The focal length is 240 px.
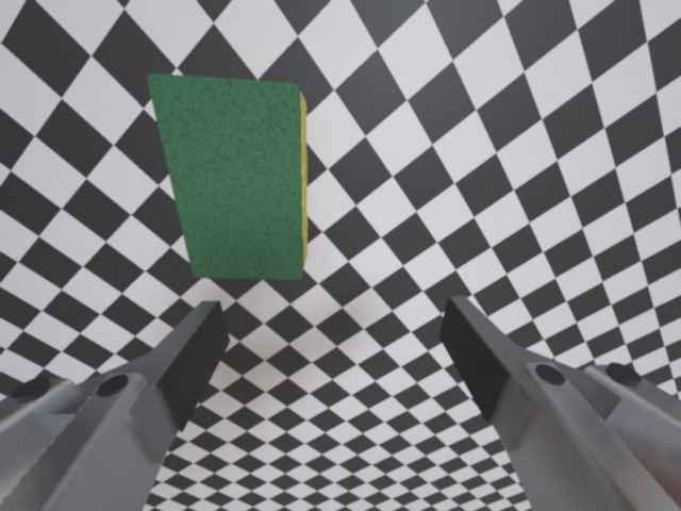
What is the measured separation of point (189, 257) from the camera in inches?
4.63

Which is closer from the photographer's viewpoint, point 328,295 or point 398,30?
point 398,30

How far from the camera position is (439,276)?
0.167 metres

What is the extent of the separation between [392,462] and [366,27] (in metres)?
0.368

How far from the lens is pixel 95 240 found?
5.75 inches

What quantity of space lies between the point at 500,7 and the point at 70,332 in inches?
12.74

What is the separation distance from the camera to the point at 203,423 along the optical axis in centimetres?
22.2

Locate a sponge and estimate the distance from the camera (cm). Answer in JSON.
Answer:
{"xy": [236, 172], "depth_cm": 10.3}

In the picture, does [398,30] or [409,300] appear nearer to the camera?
[398,30]

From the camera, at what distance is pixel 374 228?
15.1 centimetres

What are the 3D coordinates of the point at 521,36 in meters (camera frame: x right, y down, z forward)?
(0.086, -0.104, 0.114)

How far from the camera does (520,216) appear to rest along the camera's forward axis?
0.152m

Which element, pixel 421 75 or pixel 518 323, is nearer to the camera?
pixel 421 75

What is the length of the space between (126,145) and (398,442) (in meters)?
0.328

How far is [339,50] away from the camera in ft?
0.372

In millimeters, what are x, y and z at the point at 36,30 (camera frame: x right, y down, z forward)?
(-134, -100, 106)

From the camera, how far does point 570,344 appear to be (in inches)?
7.87

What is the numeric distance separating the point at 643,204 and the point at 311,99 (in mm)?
214
